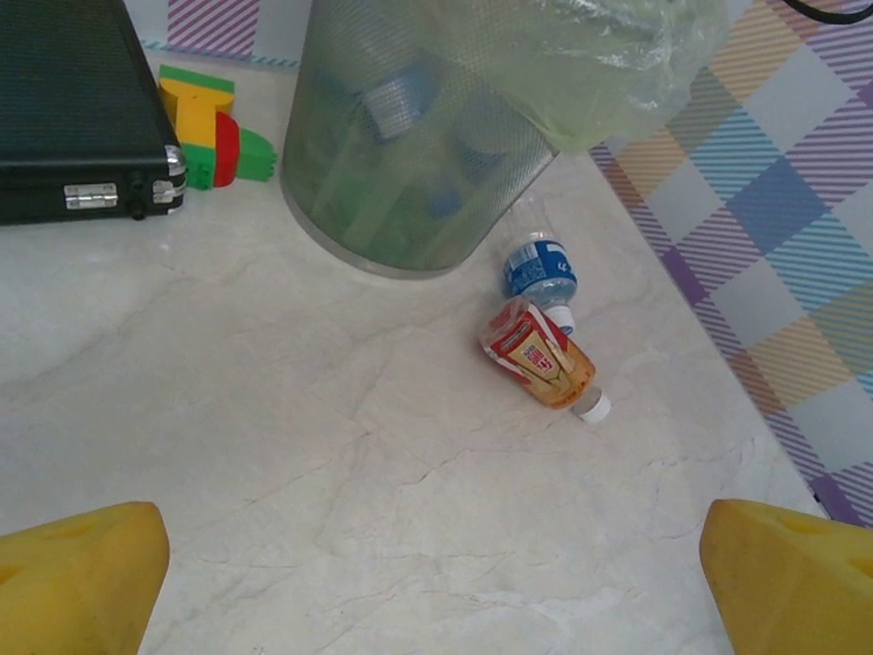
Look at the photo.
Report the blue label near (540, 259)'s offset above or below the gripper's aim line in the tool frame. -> 9.3 cm down
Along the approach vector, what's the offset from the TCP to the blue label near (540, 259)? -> around 42.1 cm
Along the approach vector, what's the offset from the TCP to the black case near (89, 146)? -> around 31.3 cm
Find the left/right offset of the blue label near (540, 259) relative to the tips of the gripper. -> 10.7 cm right
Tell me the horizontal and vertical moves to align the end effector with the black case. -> 23.2 cm left, 2.6 cm up
